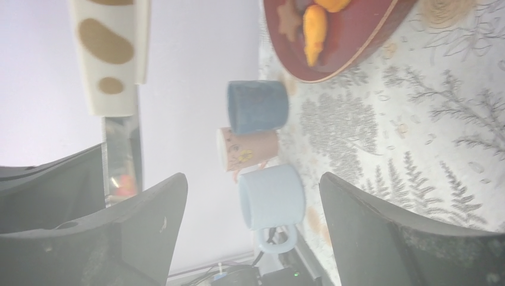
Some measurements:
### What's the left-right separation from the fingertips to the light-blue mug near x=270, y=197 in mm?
right by 24

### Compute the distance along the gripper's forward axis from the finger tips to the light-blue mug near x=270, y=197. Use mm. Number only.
107

